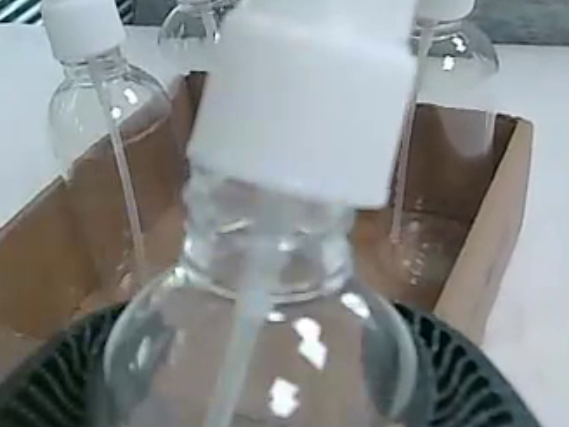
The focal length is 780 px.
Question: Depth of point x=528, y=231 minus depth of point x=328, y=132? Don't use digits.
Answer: twenty-four centimetres

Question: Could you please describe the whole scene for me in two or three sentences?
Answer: Several clear bottles with white tops and thin tubes inside stand in and around an open brown box on a white surface. One bottle is very close to the camera, in front of the others. Dark, ribbed curved parts, probably belonging to the gripper, show at the bottom of the view.

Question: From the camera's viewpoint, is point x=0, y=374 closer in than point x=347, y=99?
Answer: no

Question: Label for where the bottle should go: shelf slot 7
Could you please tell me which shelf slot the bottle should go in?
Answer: Shelf slot 7

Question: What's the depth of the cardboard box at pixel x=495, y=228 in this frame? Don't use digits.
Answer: twenty-six centimetres

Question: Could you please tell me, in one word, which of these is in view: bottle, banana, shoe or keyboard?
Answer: Bottle

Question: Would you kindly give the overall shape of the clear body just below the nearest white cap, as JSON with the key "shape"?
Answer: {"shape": "rounded"}

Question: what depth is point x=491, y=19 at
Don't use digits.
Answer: forty-five centimetres

